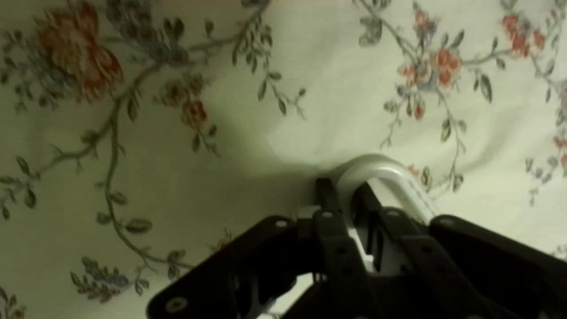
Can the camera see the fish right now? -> No
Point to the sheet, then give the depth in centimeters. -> (177,155), 14.1 centimeters
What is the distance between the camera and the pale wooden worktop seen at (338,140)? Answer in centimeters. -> I can't answer that: there isn't a pale wooden worktop in the photo.
